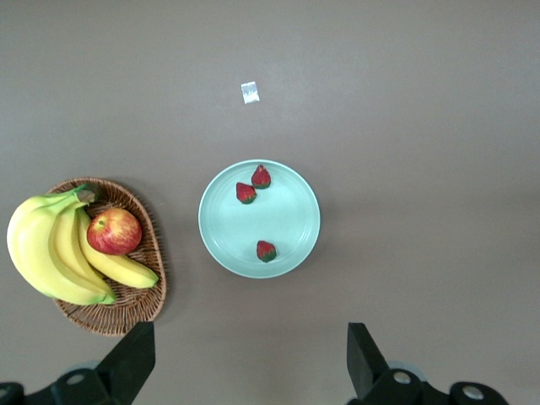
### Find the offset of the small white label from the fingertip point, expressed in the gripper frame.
Left by 2.6 centimetres, up by 20.9 centimetres, forward by 37.2 centimetres.

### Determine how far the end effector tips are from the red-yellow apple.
39.9 centimetres.

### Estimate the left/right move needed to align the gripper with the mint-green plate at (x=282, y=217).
Right by 2.6 centimetres.

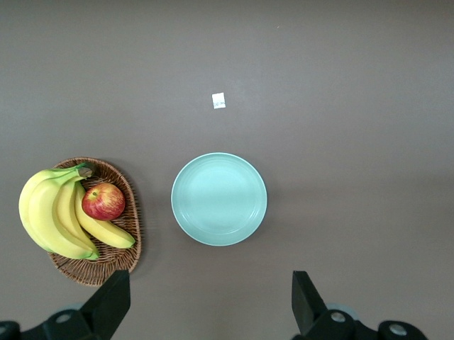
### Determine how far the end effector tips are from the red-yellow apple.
42.4 centimetres.

